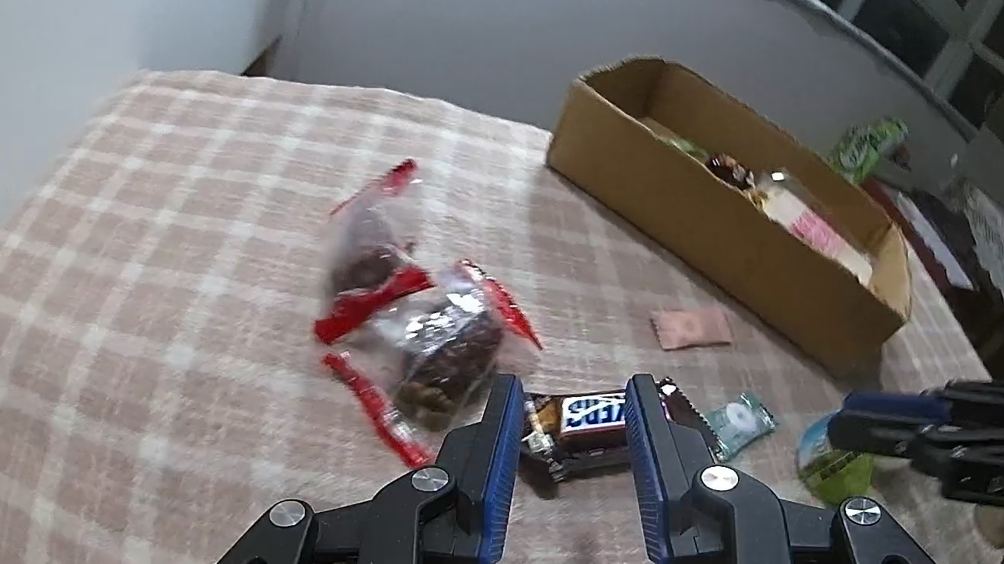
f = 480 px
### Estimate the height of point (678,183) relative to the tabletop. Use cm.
It's 4.5 centimetres up.

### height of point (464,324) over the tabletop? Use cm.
It's 2.2 centimetres up.

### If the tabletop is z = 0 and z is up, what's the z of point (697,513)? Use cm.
Its height is 9.7 centimetres.

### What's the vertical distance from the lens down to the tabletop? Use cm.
The camera is at 16.5 centimetres.

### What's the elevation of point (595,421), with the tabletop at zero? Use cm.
Its height is 2.0 centimetres.

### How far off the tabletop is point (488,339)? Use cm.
It's 2.0 centimetres up.

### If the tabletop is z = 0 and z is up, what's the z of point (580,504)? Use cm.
Its height is 0.0 centimetres.

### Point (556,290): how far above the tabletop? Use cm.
Its height is 0.0 centimetres.

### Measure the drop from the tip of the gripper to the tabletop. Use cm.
The drop is 5.7 centimetres.

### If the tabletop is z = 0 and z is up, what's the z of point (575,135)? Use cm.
Its height is 3.3 centimetres.

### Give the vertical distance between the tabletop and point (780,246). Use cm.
It's 5.1 centimetres up.

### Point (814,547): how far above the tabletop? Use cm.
Its height is 10.8 centimetres.

